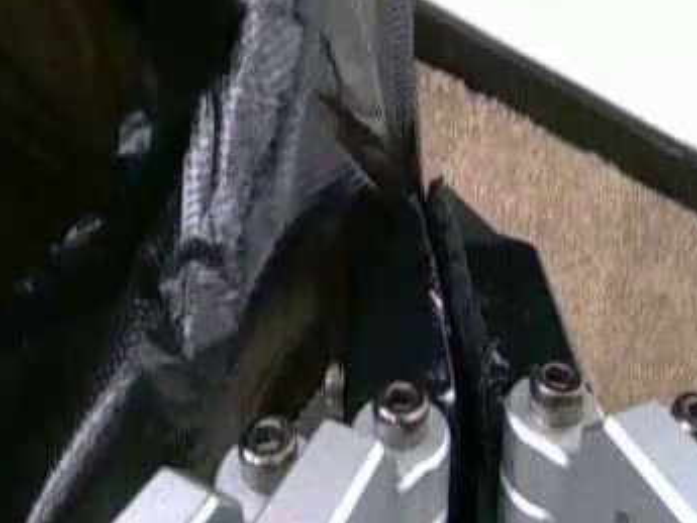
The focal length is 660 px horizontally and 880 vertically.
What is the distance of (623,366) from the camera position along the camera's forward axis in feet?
1.781

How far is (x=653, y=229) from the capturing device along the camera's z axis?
0.574m

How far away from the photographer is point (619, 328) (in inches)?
21.70

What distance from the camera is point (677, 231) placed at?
57.4cm

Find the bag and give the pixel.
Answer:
(328, 37)

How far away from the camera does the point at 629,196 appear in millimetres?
579

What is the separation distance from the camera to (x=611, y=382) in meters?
0.535

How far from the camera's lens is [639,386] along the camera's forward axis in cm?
53.6

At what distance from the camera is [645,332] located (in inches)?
21.73
